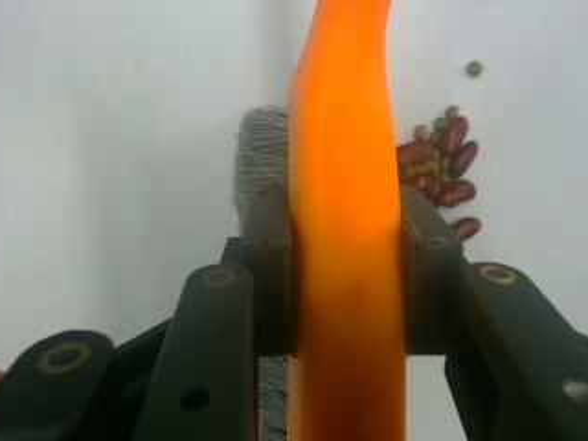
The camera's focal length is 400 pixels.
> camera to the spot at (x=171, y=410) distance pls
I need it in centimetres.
I'd estimate 4.7 centimetres.
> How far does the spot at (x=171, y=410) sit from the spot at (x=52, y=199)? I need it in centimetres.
roughly 12.8 centimetres
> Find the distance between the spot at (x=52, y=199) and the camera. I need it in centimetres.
I'd say 14.7 centimetres.
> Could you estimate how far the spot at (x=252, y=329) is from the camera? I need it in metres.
About 0.062 metres from the camera.
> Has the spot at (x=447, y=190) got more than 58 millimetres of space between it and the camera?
Yes.
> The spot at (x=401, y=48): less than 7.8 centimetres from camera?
No.
